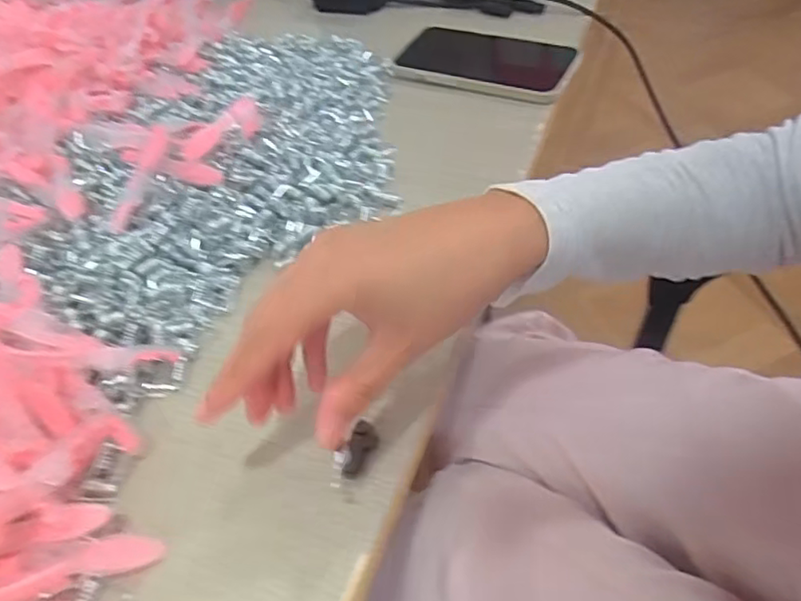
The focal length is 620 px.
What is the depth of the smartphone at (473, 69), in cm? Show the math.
Edge pixels: (403, 50), (568, 77)
Real size across the line of sight ≈ 14.0 cm
Size in pixels = √((568 − 403)² + (77 − 50)²) = 167 px
Depth = focal length × real size ÷ size in pixels = 620 × 14.0 ÷ 167 = 52.0 cm
